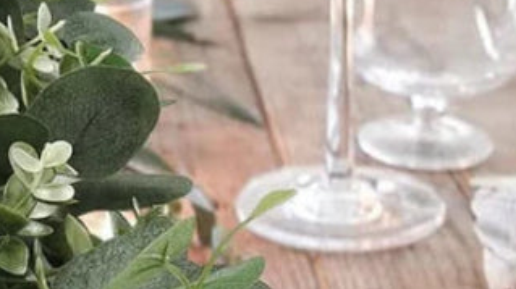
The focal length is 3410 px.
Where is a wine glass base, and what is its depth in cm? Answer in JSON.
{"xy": [343, 210], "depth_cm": 122.5}
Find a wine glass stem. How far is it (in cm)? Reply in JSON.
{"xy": [340, 65], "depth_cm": 122.5}
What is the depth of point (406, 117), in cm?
133.2
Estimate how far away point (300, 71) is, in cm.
139.3
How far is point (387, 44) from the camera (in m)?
1.292
